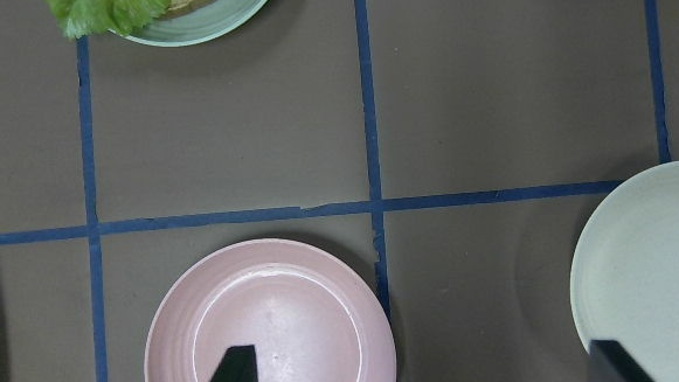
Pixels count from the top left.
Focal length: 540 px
Q: Is the pixel column number of the white plate at (660, 257) higher than that of the image's centre column?
A: yes
Q: If the camera had to face the white plate at (660, 257) squarely, which way would it rotate, left or right?
A: right
